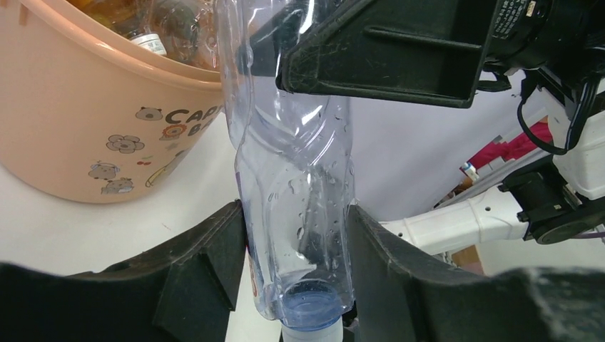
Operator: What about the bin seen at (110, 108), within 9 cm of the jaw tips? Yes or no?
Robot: No.
